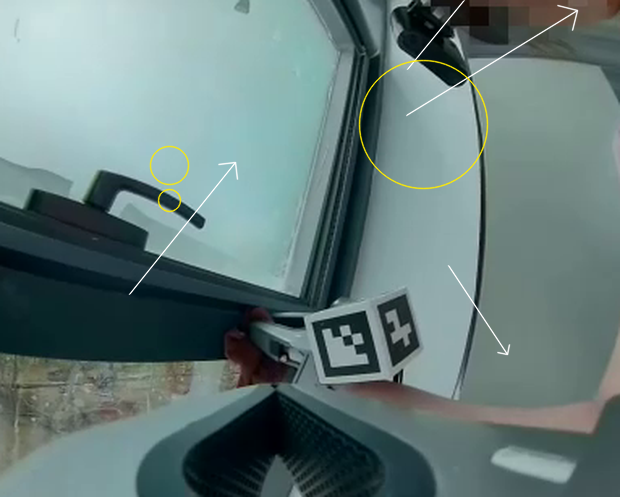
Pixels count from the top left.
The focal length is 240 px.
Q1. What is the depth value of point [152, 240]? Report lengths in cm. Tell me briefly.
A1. Estimated at 25.3 centimetres.

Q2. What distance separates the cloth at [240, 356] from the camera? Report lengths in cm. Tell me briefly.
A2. It's about 28.3 centimetres away.

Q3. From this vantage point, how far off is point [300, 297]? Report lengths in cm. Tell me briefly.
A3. Somewhere near 48.5 centimetres.

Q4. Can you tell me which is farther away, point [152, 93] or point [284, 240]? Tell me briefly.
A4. Point [284, 240] sits farther back.

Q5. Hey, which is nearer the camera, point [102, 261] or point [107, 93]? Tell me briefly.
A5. The nearer one is point [102, 261].

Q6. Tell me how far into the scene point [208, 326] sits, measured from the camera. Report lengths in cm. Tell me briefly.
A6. Around 25.8 centimetres.

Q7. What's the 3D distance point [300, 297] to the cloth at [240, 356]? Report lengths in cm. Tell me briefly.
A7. Somewhere around 21.7 centimetres.

